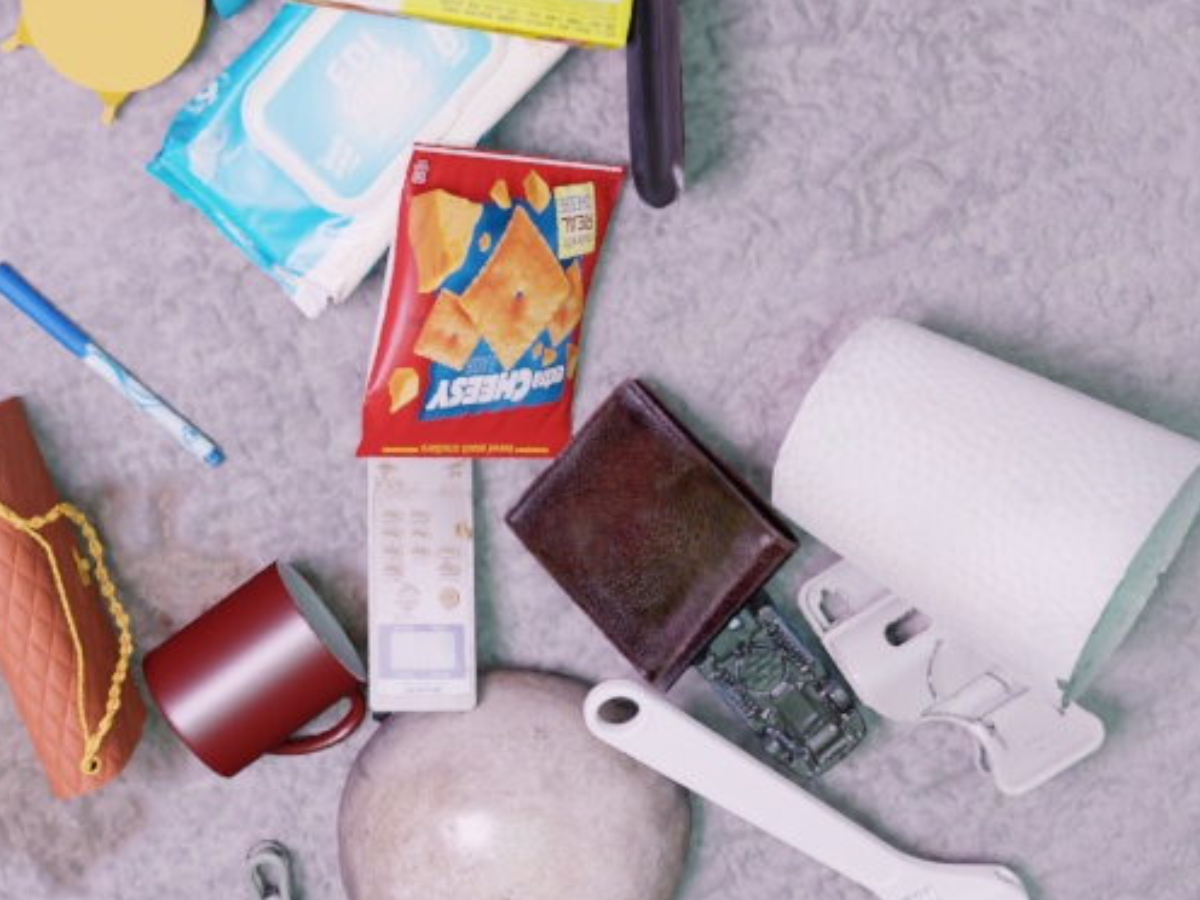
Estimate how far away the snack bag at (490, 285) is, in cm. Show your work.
Edges: (518, 155), (462, 458)
True size parallel to the image plane: about 14.3 cm
Apparent size = sqrt((518 - 462)^2 + (458 - 155)^2) = 308 px
Focal length: about 2220 px
Depth = focal length * true size / apparent size = 2220 * 14.3 / 308 = 103.1 cm
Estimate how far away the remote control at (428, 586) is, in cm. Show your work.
Edges: (422, 460), (420, 711)
True size parallel to the image plane: about 12.1 cm
Apparent size = sqrt((422 - 420)^2 + (711 - 460)^2) = 251 px
Depth = focal length * true size / apparent size = 2220 * 12.1 / 251 = 107.0 cm
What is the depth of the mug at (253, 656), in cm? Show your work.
Edges: (182, 742), (342, 626)
True size parallel to the image plane: about 9.6 cm
Apparent size = sqrt((342 - 182)^2 + (742 - 626)^2) = 198 px
Depth = focal length * true size / apparent size = 2220 * 9.6 / 198 = 107.6 cm
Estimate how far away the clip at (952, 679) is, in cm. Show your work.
Edges: (797, 591), (1073, 766)
True size parallel to the image plane: about 16.0 cm
Apparent size = sqrt((1073 - 797)^2 + (766 - 591)^2) = 327 px
Depth = focal length * true size / apparent size = 2220 * 16.0 / 327 = 108.6 cm
